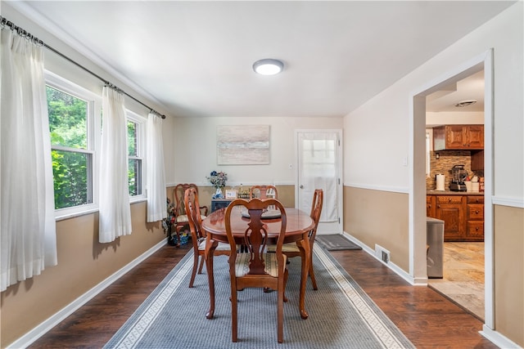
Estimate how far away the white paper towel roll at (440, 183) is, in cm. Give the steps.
Endpoints: (440, 173), (440, 191)
Physical size ≈ 33.5 cm
Size in pixels = 191 − 173 = 18 px
Focal length ≈ 230 px
Depth = focal length × physical size / size in pixels = 230 × 33.5 / 18 = 428.1 cm
